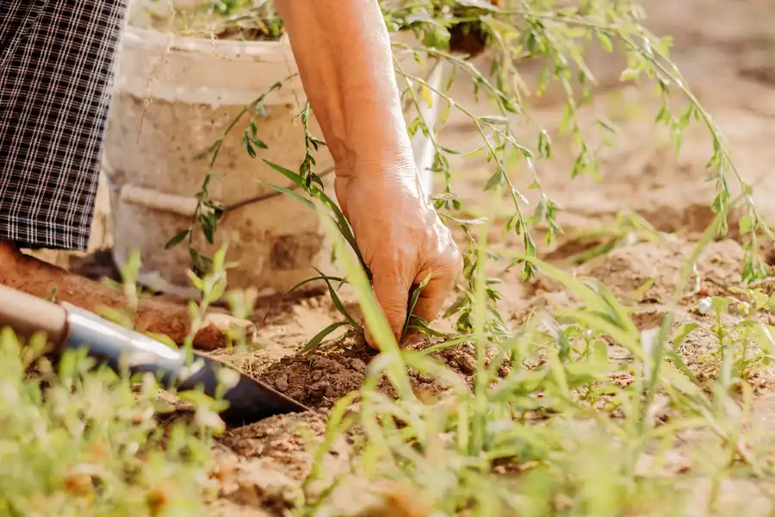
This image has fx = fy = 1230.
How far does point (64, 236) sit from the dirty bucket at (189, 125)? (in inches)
around 6.0 in
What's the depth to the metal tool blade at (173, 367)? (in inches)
around 30.6 in
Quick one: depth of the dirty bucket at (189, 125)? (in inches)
around 43.8 in
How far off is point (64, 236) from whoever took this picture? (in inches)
around 41.8 in
